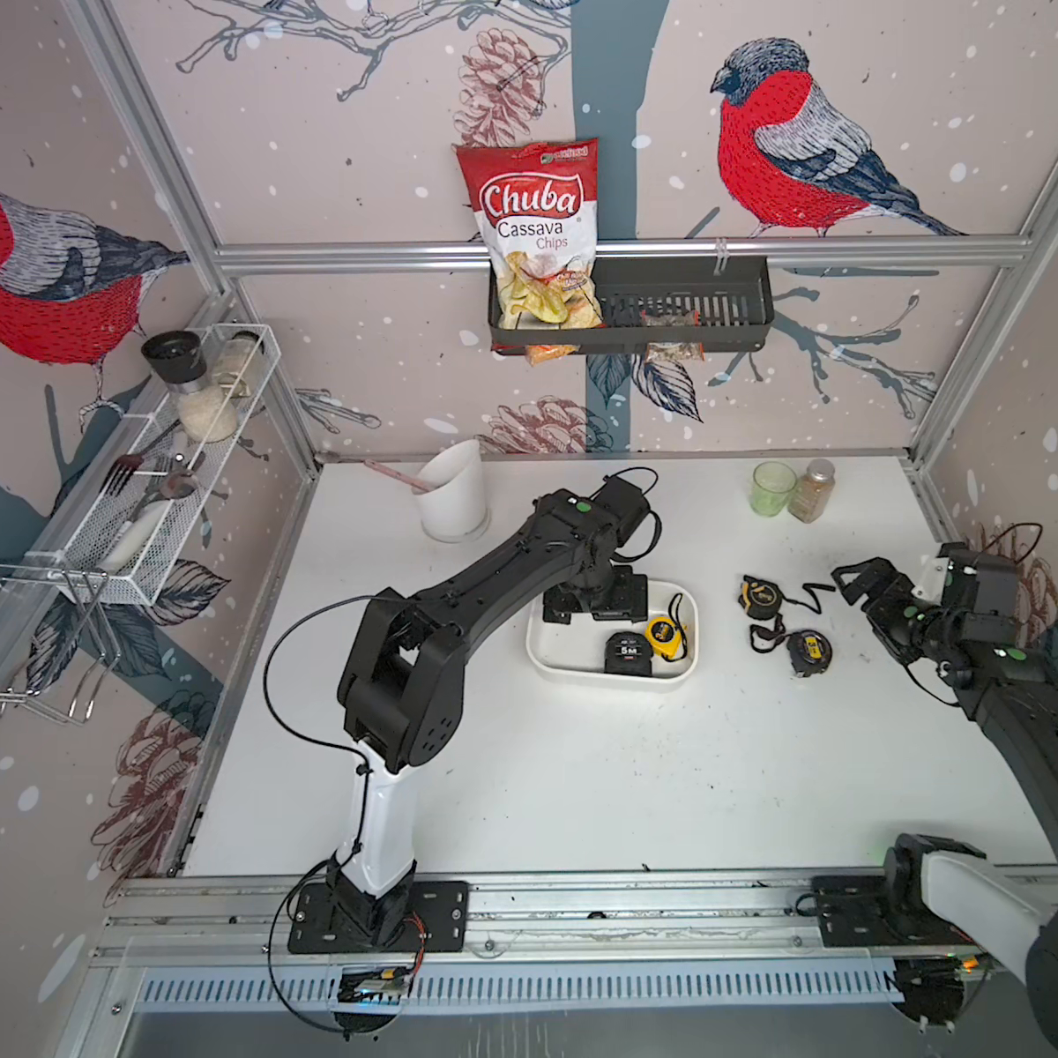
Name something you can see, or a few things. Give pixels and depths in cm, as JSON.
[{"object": "white pitcher", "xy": [456, 510], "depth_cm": 104.4}]
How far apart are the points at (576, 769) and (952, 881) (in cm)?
44.3
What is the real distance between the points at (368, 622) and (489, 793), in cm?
42.7
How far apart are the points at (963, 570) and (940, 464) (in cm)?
70.8
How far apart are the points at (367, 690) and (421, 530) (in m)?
0.594
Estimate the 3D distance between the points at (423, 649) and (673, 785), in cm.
49.9
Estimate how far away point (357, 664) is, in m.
0.537
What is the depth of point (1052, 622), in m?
0.944
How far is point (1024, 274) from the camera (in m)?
0.965
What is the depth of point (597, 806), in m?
0.834
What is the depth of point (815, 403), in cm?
122.3
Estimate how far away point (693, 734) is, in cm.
89.0
